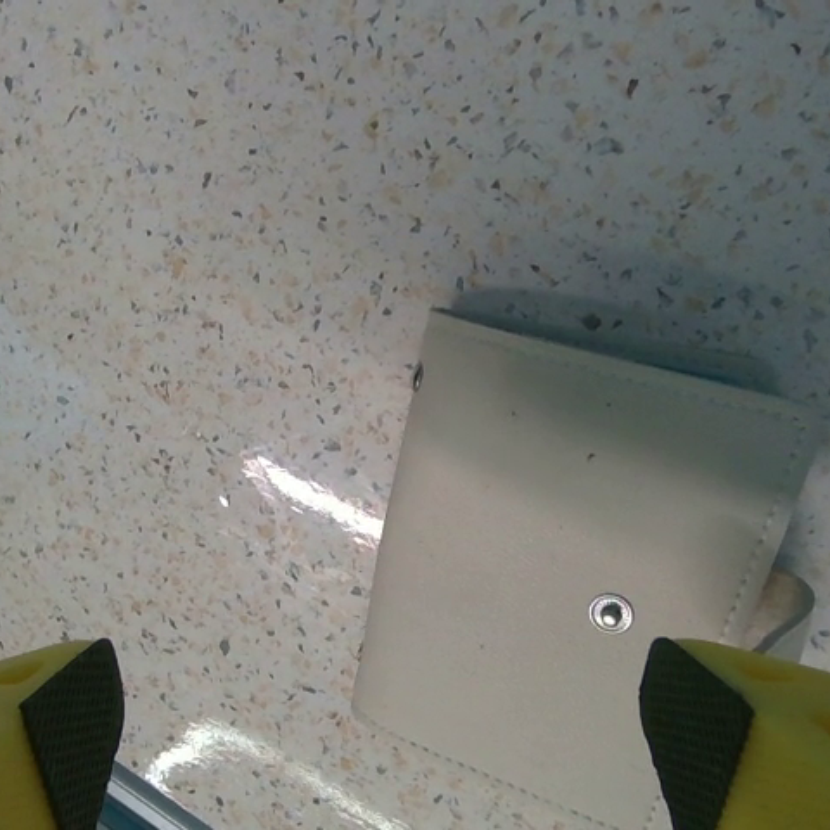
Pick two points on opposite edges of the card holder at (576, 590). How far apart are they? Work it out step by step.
Actual size ≈ 9.2 cm
Edges: (387, 517), (811, 607)
Apparent size = √((811 − 387)² + (607 − 517)²) = 433 px
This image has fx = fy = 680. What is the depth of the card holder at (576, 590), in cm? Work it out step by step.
Distance = focal length × actual size / apparent size = 680 × 9.2 / 433 = 14.4 cm
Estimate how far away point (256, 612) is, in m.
0.19
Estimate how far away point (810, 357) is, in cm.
13.5
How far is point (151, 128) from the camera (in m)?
0.18
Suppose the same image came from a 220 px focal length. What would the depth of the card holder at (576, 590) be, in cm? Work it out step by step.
Distance = focal length × actual size / apparent size = 220 × 9.2 / 433 = 4.7 cm
